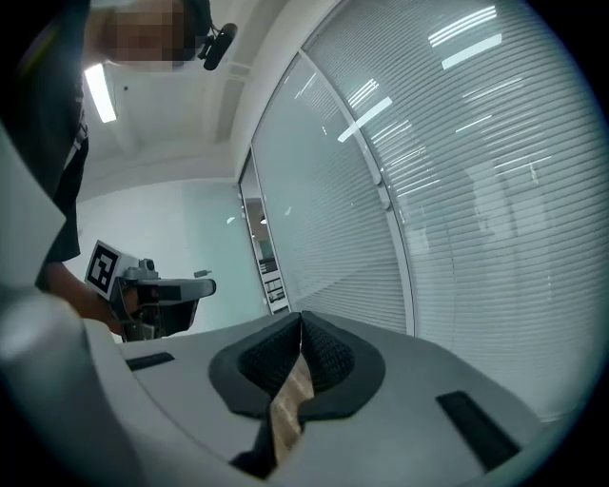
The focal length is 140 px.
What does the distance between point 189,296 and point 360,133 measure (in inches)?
28.96

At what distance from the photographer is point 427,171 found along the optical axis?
1.152ft

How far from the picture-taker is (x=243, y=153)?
5.824 ft

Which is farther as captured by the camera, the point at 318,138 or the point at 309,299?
the point at 309,299

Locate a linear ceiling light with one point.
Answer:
[98,92]

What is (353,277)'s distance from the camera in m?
0.700

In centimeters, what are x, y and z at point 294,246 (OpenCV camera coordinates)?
(-6.5, 4.6, 110.7)

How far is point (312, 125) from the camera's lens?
70.1 centimetres

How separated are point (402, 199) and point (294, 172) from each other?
28.02 inches

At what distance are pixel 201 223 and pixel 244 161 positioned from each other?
109.5cm

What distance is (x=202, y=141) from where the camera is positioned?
2120 millimetres

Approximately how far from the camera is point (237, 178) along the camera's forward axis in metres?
2.201

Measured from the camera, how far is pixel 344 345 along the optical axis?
67 mm

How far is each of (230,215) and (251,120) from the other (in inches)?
55.04

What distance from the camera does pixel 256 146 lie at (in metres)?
1.380

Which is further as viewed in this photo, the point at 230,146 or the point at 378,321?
the point at 230,146

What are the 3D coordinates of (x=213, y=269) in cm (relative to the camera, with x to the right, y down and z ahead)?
(-127.7, 41.2, 185.1)

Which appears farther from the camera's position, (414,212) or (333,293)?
(333,293)
